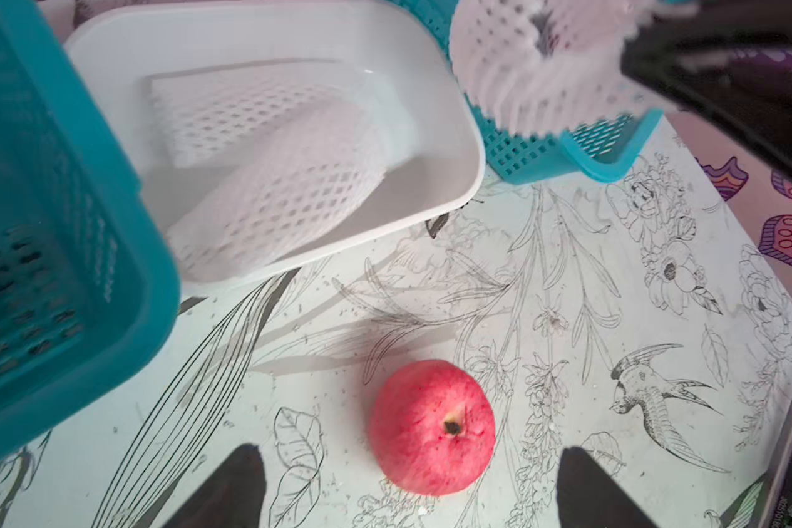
Q1. Looking at the bare red-pink apple, how wide is it, in centimeters? A rough figure will do. Digits only.
A1. 7

Q2. How far back from the lens is the bare red-pink apple, in centimeters? A rough figure will do. Digits only.
A2. 23

